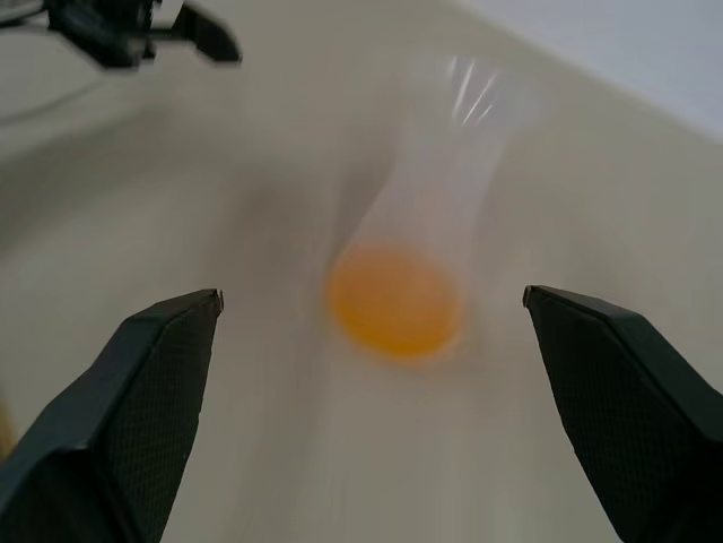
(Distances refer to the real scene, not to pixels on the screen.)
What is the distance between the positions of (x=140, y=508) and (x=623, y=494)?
0.231 ft

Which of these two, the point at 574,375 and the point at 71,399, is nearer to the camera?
the point at 71,399

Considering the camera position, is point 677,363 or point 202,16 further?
point 202,16

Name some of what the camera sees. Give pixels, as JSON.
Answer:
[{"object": "bottle", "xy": [442, 194]}]

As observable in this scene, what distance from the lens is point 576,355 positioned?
79mm

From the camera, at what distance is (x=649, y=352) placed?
65mm

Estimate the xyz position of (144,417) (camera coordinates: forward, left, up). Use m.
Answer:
(0.063, 0.030, -0.021)

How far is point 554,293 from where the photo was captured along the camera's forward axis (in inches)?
3.56

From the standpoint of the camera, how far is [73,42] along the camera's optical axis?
252mm

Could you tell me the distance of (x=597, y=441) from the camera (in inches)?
2.81

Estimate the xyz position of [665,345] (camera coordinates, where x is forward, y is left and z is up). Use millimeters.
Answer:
(66, -47, -11)

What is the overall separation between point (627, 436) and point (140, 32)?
12.65 inches

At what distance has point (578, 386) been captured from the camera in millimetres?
77

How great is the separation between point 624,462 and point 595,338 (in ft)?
0.062

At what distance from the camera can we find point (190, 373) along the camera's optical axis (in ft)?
0.266

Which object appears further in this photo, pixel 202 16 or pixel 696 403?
pixel 202 16

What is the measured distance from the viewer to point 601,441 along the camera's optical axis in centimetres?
7.0
